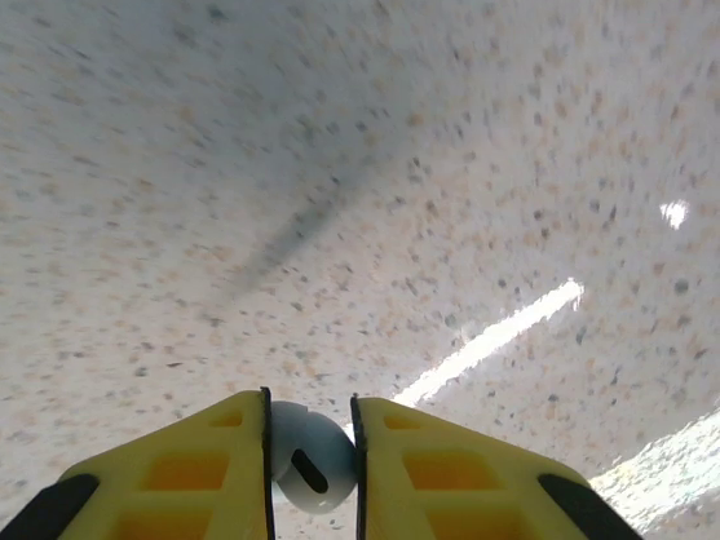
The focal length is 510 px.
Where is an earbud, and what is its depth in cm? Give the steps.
Position in the image: (313, 452)
Endpoints: (314, 412), (314, 513)
Span in the image = 513 − 412 = 101 px
True span ≈ 1.6 cm
Depth = focal length × true span / span in the image = 510 × 1.6 / 101 = 8.1 cm
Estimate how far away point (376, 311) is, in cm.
14.8
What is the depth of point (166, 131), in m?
0.140
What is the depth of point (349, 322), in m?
0.150
